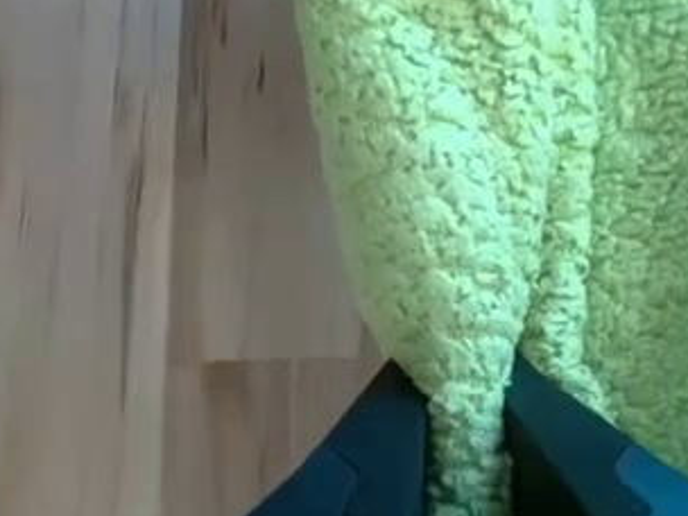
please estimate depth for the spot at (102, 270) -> 15.6 cm
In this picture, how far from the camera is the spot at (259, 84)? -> 14.4 cm
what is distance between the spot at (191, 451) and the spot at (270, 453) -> 1.8 cm
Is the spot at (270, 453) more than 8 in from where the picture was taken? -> No
